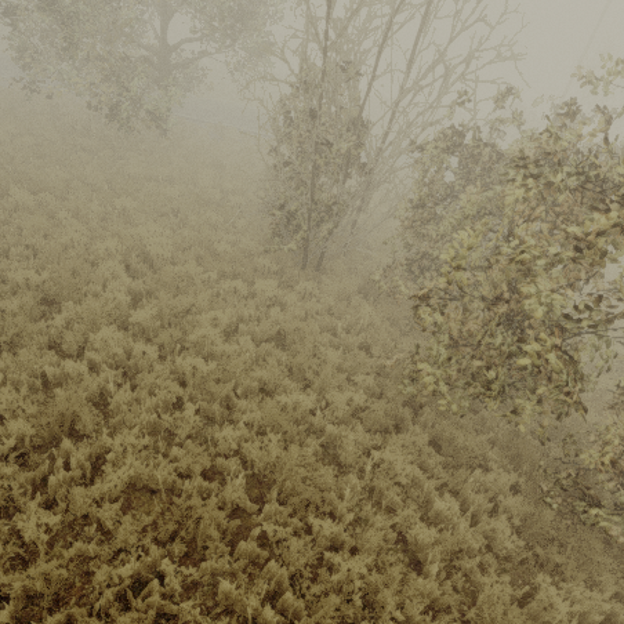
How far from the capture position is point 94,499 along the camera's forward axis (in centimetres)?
487

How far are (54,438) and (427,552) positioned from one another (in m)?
4.98

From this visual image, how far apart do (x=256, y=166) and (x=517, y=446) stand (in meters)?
15.7

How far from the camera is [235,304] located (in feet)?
30.8

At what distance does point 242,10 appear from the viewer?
15.4 metres

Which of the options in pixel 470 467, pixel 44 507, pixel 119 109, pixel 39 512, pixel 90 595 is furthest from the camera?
pixel 119 109

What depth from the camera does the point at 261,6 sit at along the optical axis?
15250 millimetres

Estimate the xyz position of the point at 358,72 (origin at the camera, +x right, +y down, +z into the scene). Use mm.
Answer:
(865, -4787, 9535)

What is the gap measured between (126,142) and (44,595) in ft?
53.1

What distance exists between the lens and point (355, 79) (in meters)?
9.68

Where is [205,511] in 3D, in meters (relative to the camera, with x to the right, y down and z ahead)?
(-1.17, 2.17, 4.53)

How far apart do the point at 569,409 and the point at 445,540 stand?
7.38 feet

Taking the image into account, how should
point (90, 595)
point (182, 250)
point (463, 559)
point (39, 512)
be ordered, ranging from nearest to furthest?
point (90, 595), point (39, 512), point (463, 559), point (182, 250)

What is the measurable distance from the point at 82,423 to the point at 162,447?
1116mm

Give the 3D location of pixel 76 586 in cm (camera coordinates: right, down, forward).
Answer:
(-242, 282, 408)

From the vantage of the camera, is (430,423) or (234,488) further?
(430,423)

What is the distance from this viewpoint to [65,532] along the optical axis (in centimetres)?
450

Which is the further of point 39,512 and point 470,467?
point 470,467

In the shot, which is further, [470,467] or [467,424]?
[467,424]

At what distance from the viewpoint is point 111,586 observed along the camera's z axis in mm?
4180

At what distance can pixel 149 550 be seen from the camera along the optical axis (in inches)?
172

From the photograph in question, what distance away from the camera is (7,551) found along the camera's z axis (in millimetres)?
4071

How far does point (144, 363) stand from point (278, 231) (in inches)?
201
